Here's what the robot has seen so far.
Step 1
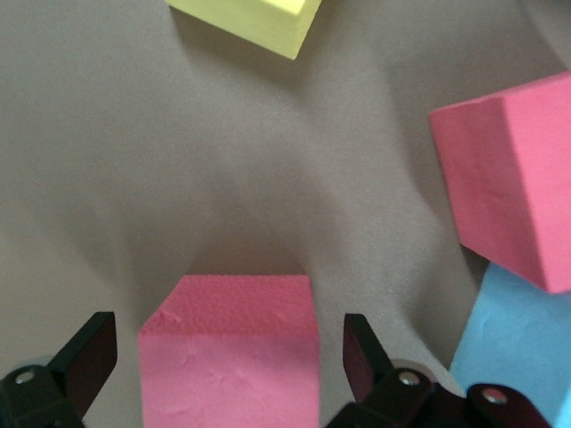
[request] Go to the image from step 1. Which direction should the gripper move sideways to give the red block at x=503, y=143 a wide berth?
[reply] left
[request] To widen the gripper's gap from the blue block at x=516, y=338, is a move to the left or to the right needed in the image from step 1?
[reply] left
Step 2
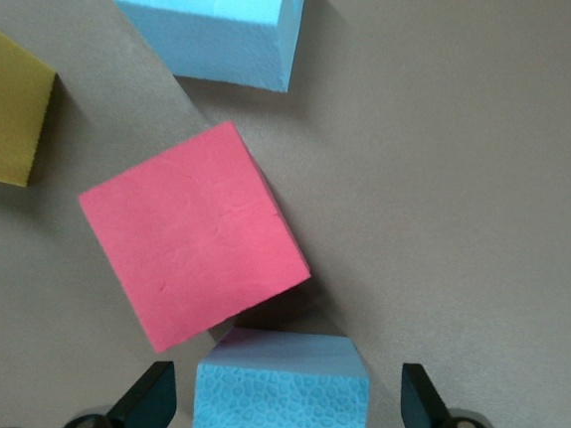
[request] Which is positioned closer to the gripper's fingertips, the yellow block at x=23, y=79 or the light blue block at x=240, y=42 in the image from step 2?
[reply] the light blue block
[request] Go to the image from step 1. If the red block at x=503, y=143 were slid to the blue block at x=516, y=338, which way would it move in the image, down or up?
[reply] down
